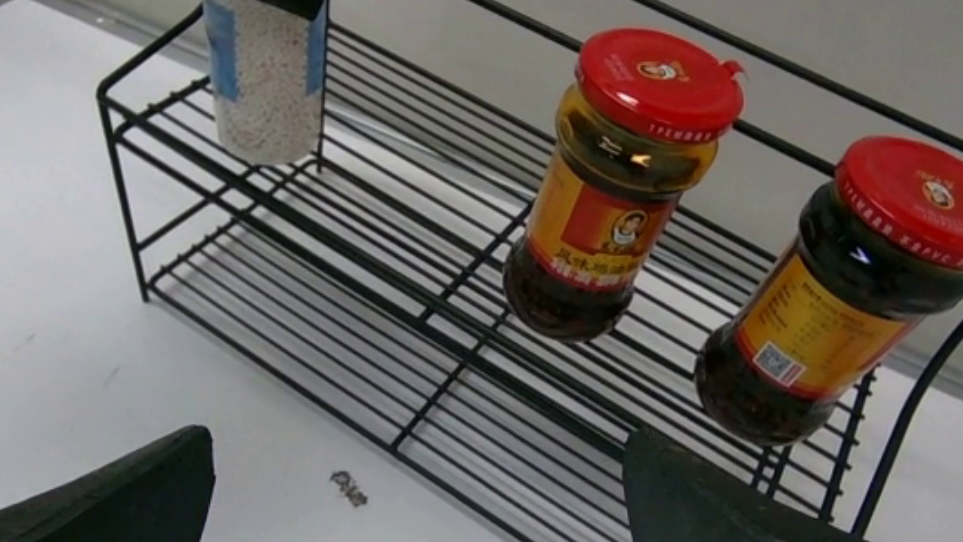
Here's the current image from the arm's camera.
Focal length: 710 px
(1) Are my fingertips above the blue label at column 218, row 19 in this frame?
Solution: no
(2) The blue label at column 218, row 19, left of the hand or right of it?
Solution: left
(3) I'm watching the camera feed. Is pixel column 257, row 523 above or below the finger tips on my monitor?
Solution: below
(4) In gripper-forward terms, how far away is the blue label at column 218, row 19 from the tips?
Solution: 0.259 meters
